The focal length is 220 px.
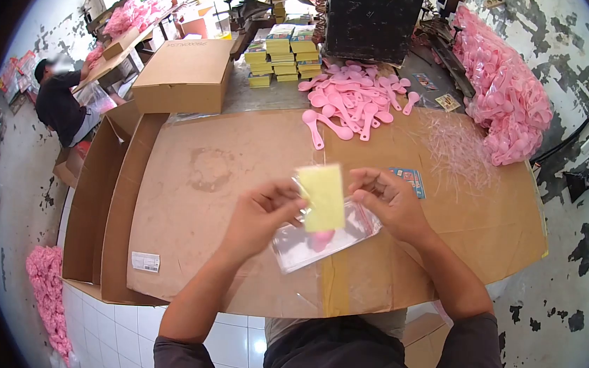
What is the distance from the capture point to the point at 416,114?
0.49 m

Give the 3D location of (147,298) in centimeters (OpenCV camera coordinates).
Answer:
(-33.9, 25.3, 35.4)

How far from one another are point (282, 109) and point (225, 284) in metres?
0.41

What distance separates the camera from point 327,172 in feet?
0.96

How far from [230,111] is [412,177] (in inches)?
18.50

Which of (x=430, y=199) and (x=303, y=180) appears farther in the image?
(x=430, y=199)

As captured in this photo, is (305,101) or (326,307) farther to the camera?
(305,101)

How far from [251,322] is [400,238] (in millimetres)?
1121

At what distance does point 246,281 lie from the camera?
0.35 meters

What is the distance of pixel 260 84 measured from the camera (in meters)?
0.56

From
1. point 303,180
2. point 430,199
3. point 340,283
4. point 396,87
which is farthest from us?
point 396,87

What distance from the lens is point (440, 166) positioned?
1.370 feet

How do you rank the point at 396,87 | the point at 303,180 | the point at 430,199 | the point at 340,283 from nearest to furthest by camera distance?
the point at 303,180, the point at 340,283, the point at 430,199, the point at 396,87

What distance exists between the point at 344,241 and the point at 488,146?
1.608 ft

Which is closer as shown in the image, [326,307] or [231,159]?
[326,307]

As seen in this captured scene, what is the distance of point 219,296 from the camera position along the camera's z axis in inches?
11.67

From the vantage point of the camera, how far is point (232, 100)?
555 millimetres

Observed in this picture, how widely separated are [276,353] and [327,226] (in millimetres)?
373

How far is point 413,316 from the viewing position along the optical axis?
840mm

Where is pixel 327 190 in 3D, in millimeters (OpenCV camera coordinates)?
(44, 9, 292)

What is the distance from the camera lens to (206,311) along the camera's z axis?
11.15 inches

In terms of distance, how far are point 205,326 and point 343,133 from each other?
0.47m

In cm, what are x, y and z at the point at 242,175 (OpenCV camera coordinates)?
(-10.8, -1.9, 43.9)
